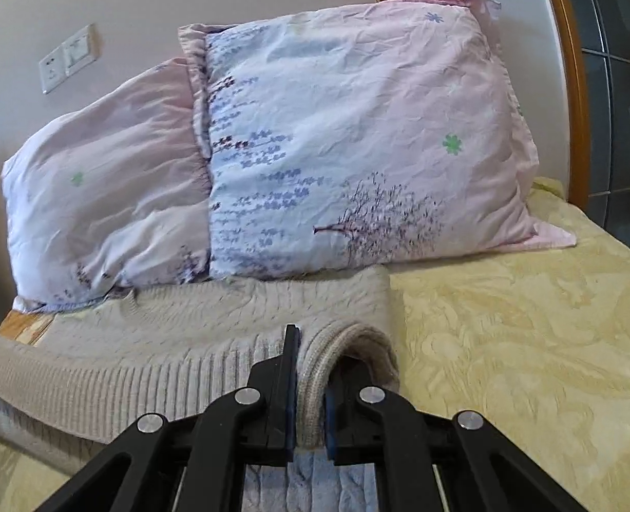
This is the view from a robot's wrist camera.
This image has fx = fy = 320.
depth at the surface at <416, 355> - 246 millimetres
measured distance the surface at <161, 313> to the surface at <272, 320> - 168 millimetres
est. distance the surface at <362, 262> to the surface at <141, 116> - 368 millimetres
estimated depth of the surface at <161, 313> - 375 millimetres
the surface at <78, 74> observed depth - 403 millimetres
